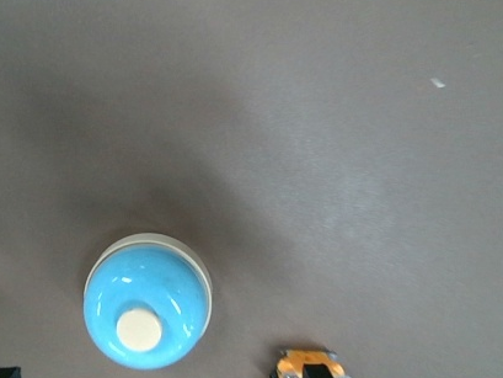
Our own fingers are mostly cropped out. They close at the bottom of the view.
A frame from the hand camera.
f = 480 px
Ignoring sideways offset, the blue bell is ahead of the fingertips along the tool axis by 44 millimetres.
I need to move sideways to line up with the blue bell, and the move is 8 millimetres left.
